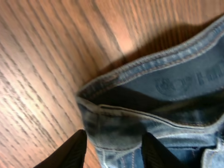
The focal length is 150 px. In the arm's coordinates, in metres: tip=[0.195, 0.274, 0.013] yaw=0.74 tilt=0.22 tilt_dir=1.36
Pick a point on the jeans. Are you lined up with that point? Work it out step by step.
Jeans: at (189, 84)
Going straight down, the gripper lands at: (111, 128)
Gap right in the picture ≈ 0.056 m
Gap up in the picture ≈ 0.029 m
Picture right, in the arm's axes = (cos(yaw), sin(yaw)) = (cos(0.74), sin(0.74)) = (0.738, 0.674)
Picture up, in the arm's axes = (-sin(yaw), cos(yaw)) = (-0.674, 0.738)
Move = gap right * picture right + gap up * picture up = 0.056 * (0.738, 0.674) + 0.029 * (-0.674, 0.738) = (0.022, 0.059) m
Target = tip + move = (0.195, 0.274) + (0.022, 0.059) = (0.217, 0.333) m
Length of the move = sqrt(0.022^2 + 0.059^2) = 0.063 m
Lined up (within 0.02 m)? 0.063 >= 0.02, so no
